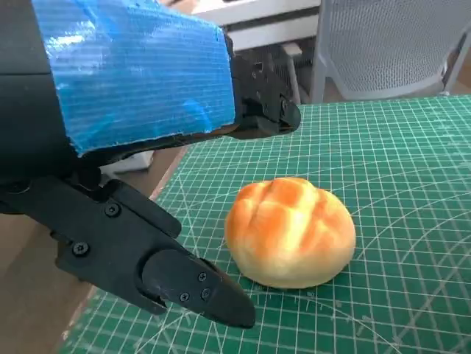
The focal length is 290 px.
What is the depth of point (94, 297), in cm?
19.0
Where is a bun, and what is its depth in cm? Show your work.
Position in the image: (290, 229)
Opposite edges: (224, 233), (355, 233)
Span in pixels = 355 - 224 = 131 px
True span: about 7.6 cm
Distance from the camera = focal length * true span / span in pixels = 290 * 7.6 / 131 = 16.8 cm
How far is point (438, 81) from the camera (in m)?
0.87
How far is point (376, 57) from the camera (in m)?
0.80
